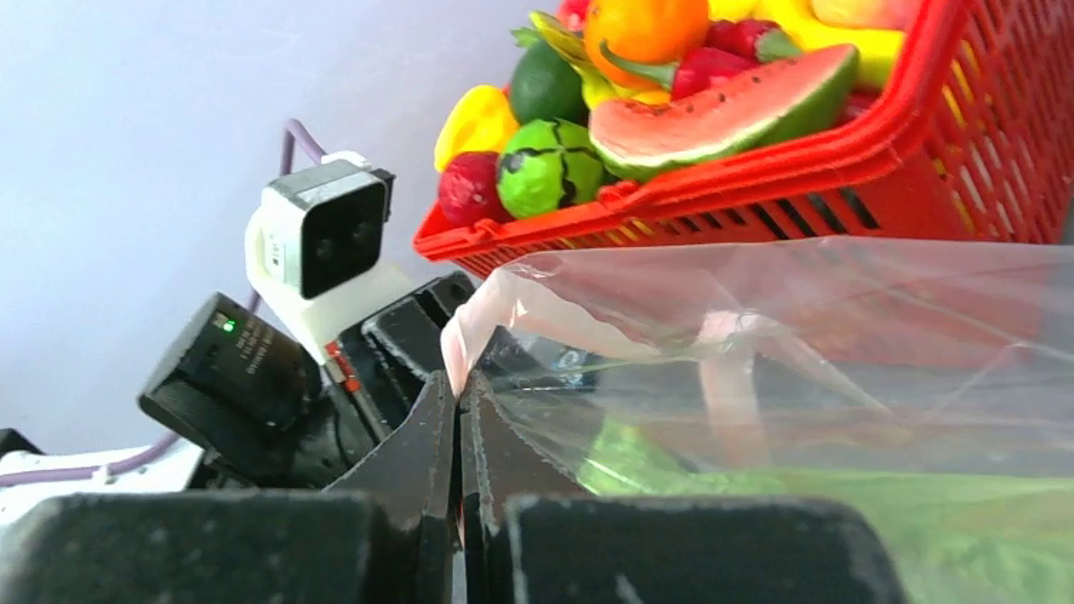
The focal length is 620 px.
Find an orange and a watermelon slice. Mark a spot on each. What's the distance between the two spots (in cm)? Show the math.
Orange: pixel (647, 17), depth ≈ 35.4 cm
Watermelon slice: pixel (781, 100), depth ≈ 28.8 cm
Offset in the image plane ≈ 8.3 cm
Depth offset = 35.4 − 28.8 = 6.6 cm
Straight-line distance = √(offset in the image plane² + depth offset²) = √(8.3² + 6.6²) = 10.6 cm
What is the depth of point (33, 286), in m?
0.652
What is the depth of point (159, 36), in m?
0.650
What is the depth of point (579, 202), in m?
0.429
